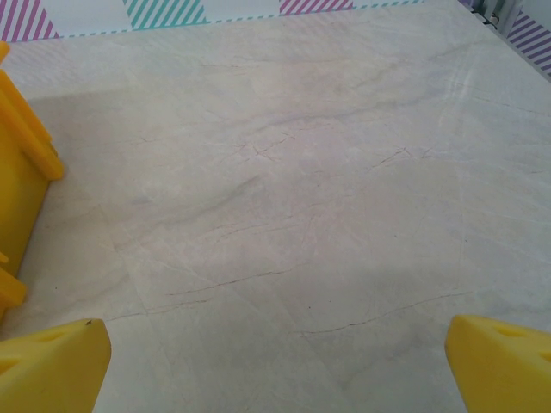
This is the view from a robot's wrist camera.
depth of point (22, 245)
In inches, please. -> 7.4 in.
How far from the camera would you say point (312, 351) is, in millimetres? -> 150 mm.
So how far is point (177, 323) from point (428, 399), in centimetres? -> 11.3 cm.
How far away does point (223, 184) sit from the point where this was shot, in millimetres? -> 216 mm.
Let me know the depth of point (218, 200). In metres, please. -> 0.209 m.
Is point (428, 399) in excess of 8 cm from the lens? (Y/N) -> Y.
